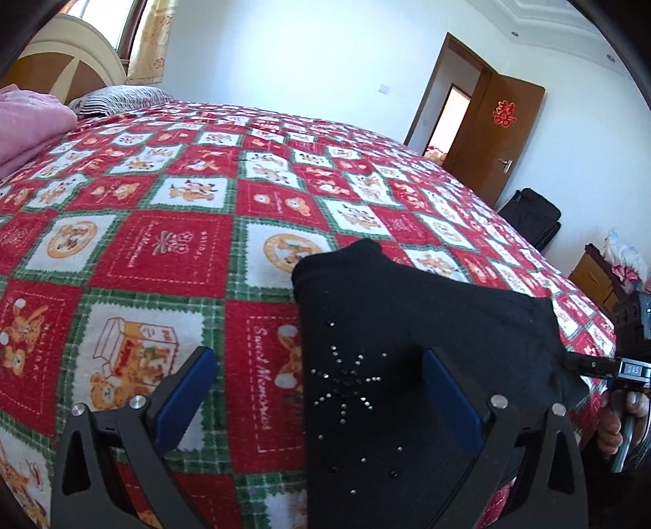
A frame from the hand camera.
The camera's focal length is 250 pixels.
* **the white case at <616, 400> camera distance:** Not in this picture
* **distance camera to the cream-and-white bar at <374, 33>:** Not visible
